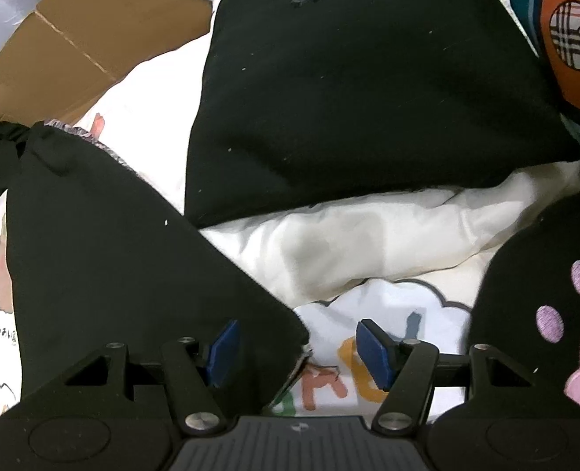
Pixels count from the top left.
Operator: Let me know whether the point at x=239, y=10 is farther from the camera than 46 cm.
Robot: no
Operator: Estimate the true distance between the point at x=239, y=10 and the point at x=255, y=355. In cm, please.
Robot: About 28.2 cm.
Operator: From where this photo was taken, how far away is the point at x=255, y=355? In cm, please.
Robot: Somewhere near 18.2 cm.
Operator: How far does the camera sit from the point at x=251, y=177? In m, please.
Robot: 0.211 m from the camera.
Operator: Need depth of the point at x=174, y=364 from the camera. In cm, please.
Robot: Its depth is about 7.7 cm.
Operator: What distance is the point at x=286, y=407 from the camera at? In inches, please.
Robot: About 7.7 in from the camera.
